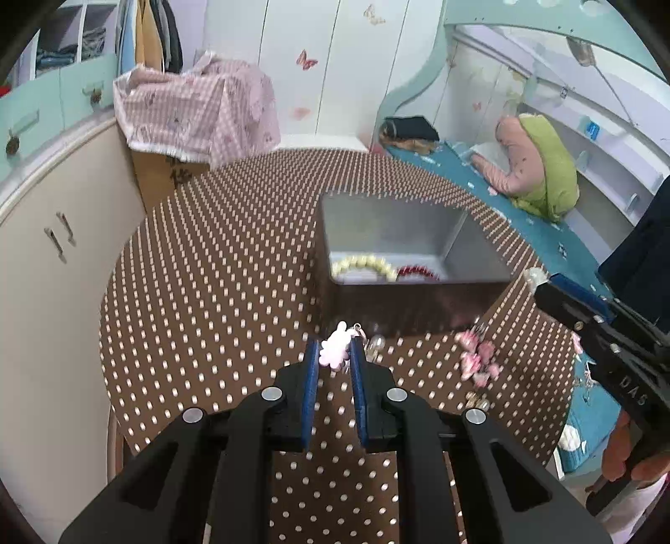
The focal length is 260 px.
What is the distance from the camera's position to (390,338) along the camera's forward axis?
20.1 cm

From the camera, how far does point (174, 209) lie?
0.925 feet

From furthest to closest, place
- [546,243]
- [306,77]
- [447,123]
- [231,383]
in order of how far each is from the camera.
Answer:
[447,123] → [306,77] → [546,243] → [231,383]

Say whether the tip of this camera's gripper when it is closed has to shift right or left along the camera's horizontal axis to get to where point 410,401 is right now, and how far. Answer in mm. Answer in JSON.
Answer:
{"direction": "right", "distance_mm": 24}

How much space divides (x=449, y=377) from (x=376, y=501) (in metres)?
0.111

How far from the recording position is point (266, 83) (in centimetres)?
102.1

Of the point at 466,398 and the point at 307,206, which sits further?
the point at 307,206

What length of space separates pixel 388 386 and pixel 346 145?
1561 mm

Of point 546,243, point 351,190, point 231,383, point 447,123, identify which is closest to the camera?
point 231,383

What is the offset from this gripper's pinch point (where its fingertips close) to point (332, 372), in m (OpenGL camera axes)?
(-0.002, -0.031, -0.046)

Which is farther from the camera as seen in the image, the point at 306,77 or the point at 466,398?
the point at 306,77

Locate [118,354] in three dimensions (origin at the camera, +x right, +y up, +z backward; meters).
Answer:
(-0.178, -0.061, -0.149)

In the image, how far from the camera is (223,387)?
0.156m

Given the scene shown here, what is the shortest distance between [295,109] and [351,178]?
1348 mm

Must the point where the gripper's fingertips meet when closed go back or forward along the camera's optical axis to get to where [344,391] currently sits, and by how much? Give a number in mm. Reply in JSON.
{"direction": "forward", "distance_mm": 38}

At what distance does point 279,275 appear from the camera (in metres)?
0.233

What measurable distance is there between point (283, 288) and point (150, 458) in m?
0.186

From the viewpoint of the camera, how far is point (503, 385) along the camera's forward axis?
0.178 meters

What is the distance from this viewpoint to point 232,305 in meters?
0.204

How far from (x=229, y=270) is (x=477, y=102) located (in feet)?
6.742

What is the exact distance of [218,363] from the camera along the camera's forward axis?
6.60 inches

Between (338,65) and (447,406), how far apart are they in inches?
67.09

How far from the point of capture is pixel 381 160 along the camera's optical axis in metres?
0.453

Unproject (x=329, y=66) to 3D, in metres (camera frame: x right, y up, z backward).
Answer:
(-0.038, 1.280, -1.159)

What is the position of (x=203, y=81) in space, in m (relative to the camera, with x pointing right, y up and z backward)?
(-0.440, 0.661, -0.585)

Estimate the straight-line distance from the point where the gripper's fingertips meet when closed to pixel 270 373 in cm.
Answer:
6.8

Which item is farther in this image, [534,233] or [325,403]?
[534,233]
